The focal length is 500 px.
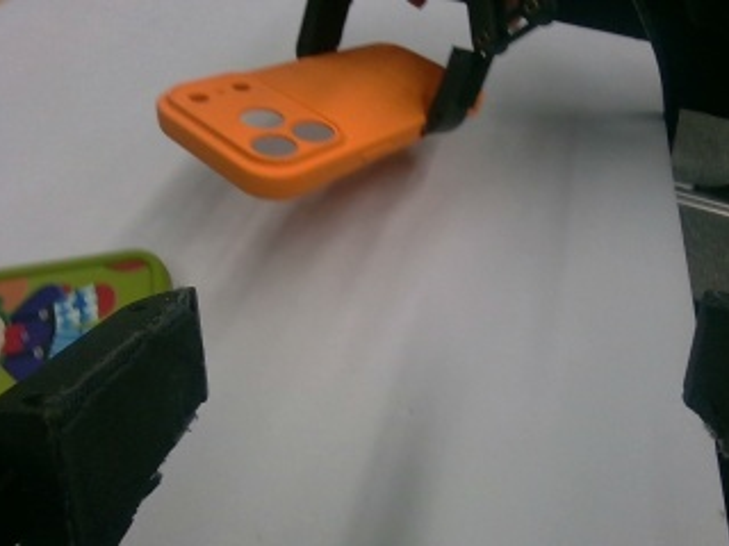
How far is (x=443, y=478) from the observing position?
192 millimetres

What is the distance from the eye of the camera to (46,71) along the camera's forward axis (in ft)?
1.110

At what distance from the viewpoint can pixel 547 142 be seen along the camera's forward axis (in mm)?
329

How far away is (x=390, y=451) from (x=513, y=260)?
4.87 inches

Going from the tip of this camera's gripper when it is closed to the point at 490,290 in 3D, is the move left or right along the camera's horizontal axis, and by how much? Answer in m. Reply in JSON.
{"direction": "right", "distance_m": 0.047}

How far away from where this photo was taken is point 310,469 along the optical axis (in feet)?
0.631

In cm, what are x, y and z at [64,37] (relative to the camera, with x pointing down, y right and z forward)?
(-16.7, -21.1, 36.5)

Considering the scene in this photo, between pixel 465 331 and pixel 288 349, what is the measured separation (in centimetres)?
8.3

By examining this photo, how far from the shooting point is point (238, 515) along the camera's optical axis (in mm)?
182

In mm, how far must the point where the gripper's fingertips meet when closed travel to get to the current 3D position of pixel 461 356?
120

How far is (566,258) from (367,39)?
241mm

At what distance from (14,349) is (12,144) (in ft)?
0.492

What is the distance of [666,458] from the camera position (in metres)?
0.200

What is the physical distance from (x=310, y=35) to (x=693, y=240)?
123.6 centimetres

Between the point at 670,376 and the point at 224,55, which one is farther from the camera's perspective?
the point at 224,55

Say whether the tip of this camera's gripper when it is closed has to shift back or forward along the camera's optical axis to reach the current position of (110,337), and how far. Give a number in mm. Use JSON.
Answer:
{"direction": "back", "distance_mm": 40}

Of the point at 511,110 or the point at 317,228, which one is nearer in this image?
the point at 317,228

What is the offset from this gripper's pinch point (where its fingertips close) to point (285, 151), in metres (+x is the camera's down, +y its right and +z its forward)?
(-0.052, -0.046, 0.069)

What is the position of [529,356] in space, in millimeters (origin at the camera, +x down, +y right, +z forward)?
(39, 78, 228)

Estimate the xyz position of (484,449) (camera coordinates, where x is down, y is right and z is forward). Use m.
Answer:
(0.073, 0.049, 0.200)

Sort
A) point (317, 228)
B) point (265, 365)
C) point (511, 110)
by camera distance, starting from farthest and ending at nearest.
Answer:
point (511, 110), point (317, 228), point (265, 365)

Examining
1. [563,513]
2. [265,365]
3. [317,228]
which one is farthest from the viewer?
[317,228]

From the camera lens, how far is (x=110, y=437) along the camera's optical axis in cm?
6.5

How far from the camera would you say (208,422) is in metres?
0.202

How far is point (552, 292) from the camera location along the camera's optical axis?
0.825ft

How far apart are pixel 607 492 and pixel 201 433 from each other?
0.536 feet

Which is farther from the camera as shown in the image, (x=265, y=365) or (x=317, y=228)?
(x=317, y=228)
